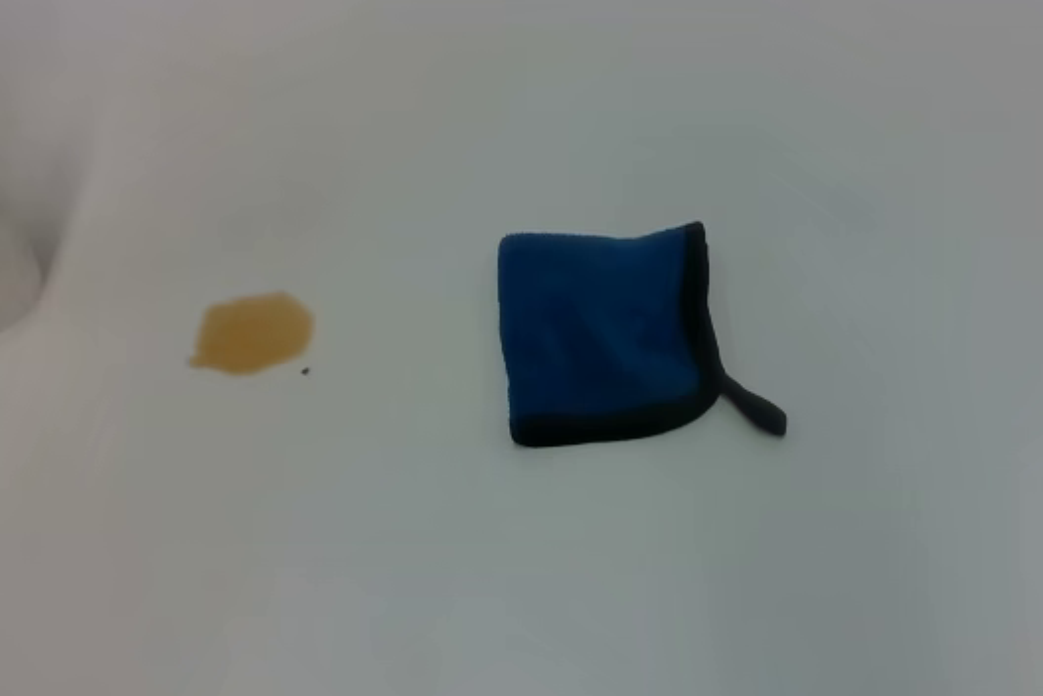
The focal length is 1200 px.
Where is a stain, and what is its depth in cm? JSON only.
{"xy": [249, 335], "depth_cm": 60.8}
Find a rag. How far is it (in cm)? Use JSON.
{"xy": [593, 335], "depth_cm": 58.3}
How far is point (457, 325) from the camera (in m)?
0.604
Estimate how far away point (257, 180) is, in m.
0.666
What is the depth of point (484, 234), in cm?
63.5
